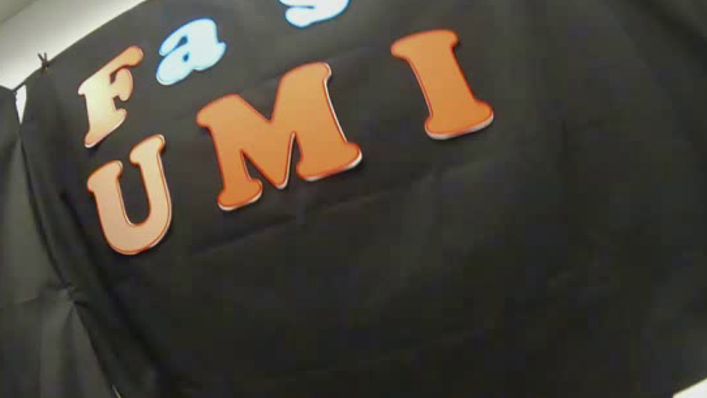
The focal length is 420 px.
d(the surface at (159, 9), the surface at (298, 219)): 107.7 cm
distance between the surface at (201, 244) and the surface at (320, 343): 46.9 cm
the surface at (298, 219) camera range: 111.3 cm
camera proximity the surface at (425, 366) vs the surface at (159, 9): the surface at (425, 366)
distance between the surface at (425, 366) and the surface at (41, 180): 150.4 cm
